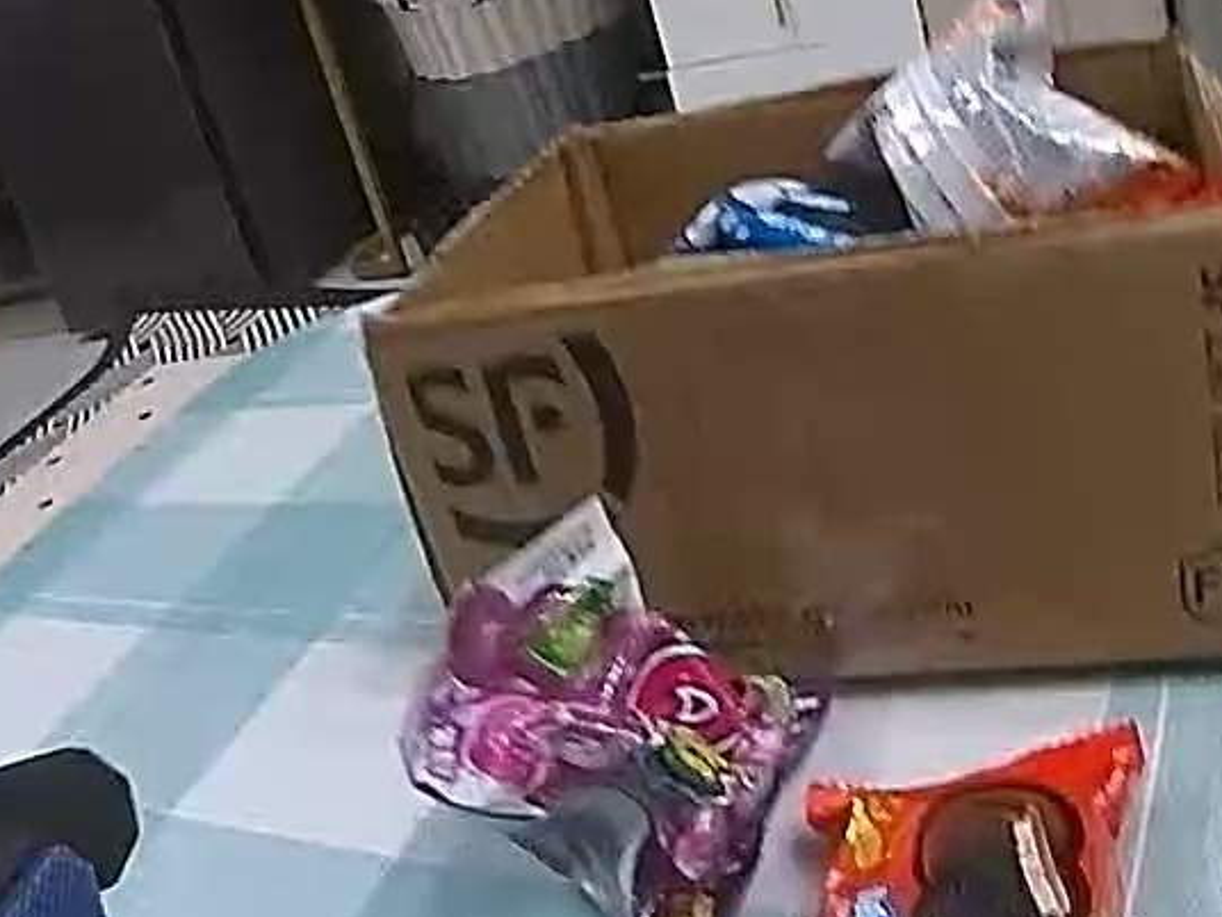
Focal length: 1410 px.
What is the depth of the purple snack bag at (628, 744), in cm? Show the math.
Physical span ≈ 7.8 cm
Endpoints: (453, 604), (763, 852)
Span in the image = √((763 − 453)² + (852 − 604)²) = 397 px
Depth = focal length × physical span ÷ span in the image = 1410 × 7.8 ÷ 397 = 27.7 cm
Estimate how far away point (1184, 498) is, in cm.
26.1
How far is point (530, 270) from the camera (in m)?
0.38
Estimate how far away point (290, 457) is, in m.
0.53
